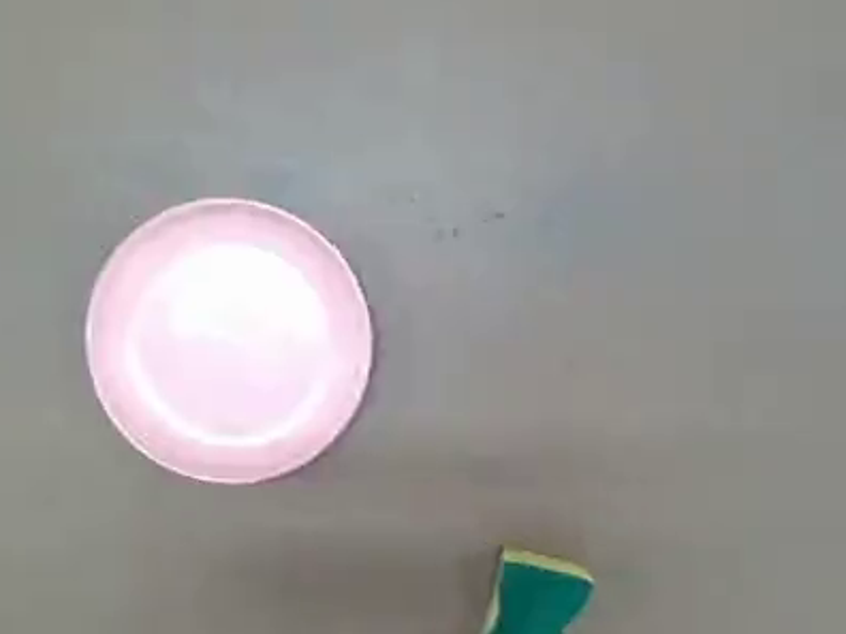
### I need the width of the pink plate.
20.0 cm, roughly.

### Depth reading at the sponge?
Roughly 59.5 cm.

